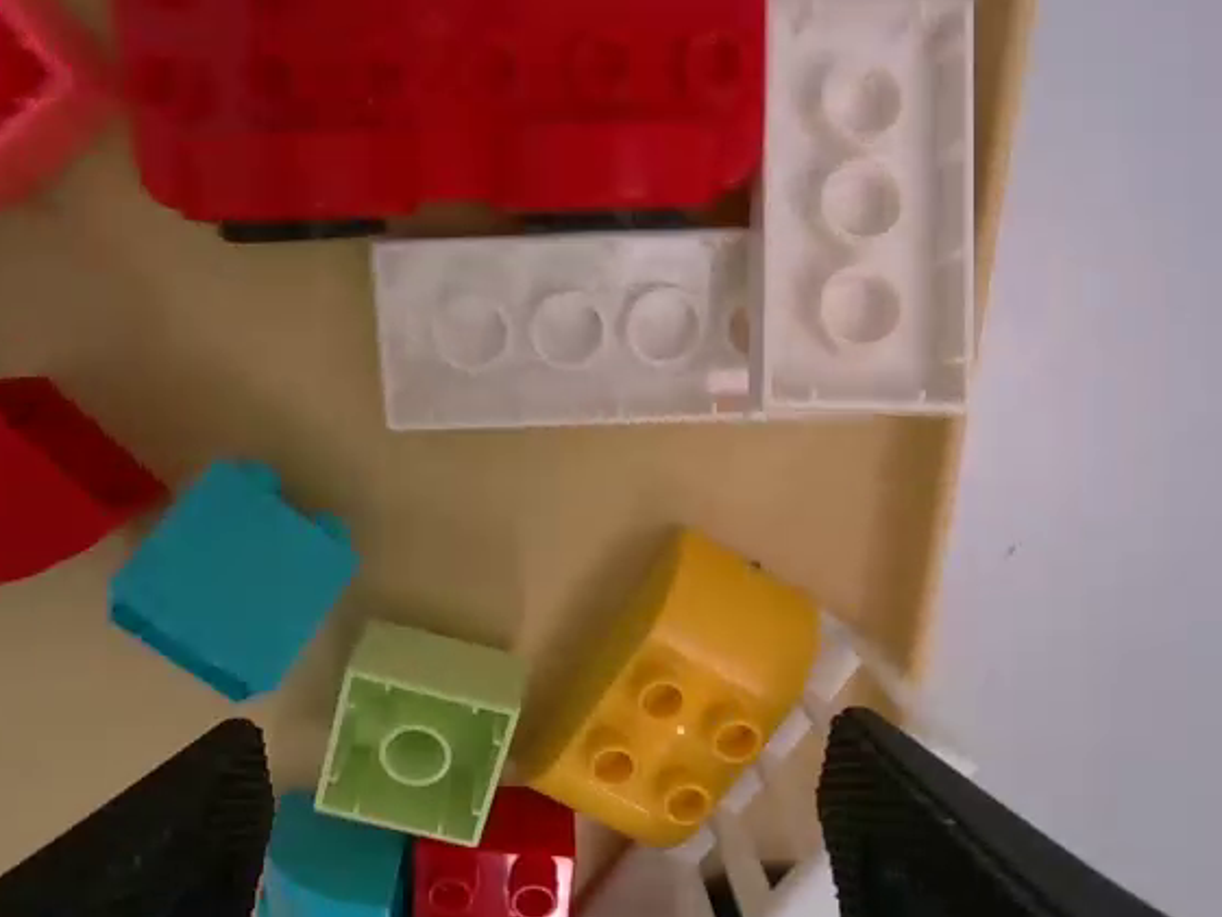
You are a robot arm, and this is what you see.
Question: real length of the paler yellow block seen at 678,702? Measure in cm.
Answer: 5.7

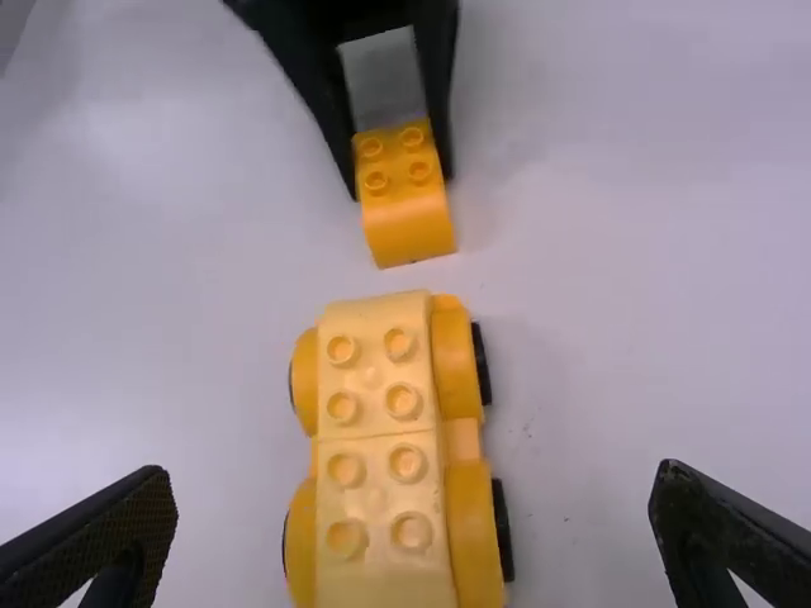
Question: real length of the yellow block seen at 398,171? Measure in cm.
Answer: 5.3

